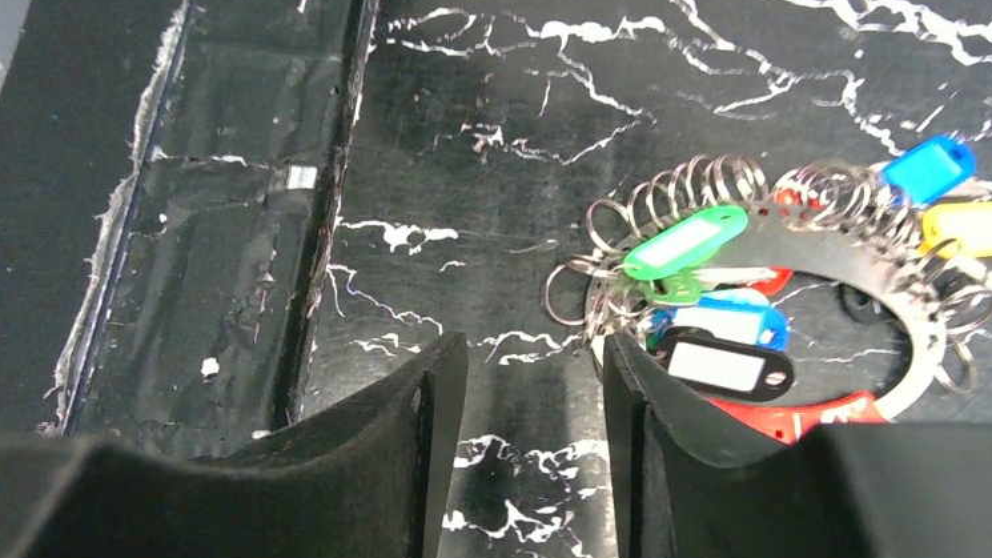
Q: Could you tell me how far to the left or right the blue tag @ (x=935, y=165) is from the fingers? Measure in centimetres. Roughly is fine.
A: Right 16 centimetres.
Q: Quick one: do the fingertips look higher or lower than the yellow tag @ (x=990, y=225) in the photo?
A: Lower.
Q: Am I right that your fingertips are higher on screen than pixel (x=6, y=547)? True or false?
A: True.
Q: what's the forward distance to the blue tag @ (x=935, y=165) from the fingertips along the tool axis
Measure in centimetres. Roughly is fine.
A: 10 centimetres.
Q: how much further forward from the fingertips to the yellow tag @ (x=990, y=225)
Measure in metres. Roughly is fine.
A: 0.08 metres.
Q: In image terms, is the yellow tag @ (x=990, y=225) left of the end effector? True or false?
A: False.
